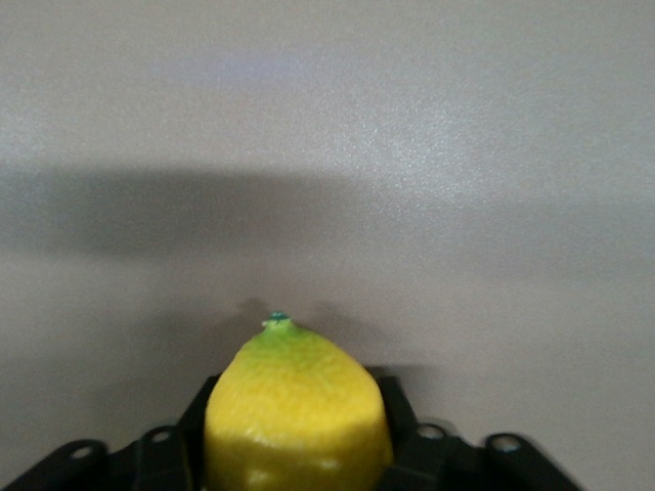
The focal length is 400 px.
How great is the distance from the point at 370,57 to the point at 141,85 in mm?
77

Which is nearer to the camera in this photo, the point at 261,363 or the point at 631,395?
the point at 261,363

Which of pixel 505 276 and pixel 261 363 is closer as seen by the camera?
pixel 261 363

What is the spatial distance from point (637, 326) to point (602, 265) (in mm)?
30

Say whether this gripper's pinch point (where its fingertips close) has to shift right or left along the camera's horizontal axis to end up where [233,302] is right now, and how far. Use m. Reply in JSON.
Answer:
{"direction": "left", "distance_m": 0.024}

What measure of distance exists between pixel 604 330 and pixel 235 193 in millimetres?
151

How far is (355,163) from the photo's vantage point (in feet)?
0.45

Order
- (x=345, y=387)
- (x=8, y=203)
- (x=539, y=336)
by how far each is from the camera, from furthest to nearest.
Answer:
(x=539, y=336), (x=8, y=203), (x=345, y=387)

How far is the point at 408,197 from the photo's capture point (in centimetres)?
14.1

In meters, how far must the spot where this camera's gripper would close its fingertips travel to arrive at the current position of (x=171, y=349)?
0.06

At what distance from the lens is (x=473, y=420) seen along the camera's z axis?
6.18 inches

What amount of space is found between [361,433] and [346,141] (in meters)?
0.09

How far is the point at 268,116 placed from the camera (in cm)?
13.4

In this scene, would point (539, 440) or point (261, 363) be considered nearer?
point (261, 363)

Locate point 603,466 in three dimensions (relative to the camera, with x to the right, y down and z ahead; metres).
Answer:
(0.114, 0.092, 0.164)

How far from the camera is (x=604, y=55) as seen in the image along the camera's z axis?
0.14m

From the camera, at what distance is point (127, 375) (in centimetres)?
14.5

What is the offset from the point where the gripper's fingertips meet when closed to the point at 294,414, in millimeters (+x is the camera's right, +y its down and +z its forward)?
(2, -16, -62)

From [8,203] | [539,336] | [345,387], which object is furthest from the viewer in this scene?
[539,336]

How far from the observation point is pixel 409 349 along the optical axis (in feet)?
0.49

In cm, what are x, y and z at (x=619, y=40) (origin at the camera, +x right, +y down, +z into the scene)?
(10.1, -7.2, 13.7)

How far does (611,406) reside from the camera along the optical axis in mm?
160

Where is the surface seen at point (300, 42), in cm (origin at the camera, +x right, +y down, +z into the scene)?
(-1.0, -6.8, 13.1)

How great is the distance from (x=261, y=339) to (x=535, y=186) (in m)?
0.11

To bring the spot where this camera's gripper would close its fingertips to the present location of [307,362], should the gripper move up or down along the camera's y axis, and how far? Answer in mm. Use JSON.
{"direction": "up", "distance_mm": 26}

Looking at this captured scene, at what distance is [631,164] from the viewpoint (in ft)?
0.47
